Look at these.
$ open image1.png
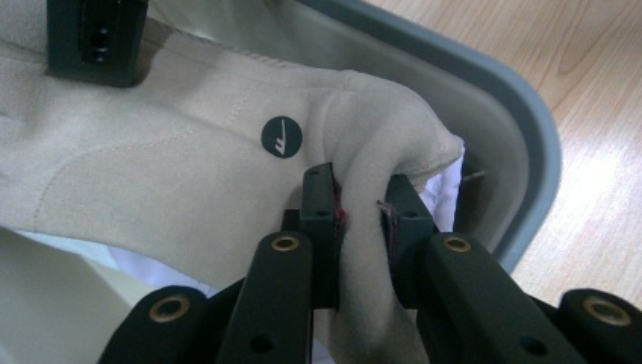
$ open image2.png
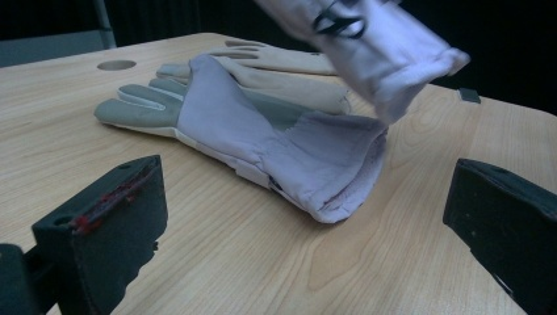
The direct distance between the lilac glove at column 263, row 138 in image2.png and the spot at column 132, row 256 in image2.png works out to 14 cm.
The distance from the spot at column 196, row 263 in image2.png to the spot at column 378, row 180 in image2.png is 14 cm.
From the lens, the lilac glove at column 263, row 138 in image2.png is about 20 cm away.
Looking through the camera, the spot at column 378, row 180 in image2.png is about 21 cm away.
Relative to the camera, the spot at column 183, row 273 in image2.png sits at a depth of 14 cm.
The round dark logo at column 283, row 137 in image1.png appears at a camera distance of 11 cm.
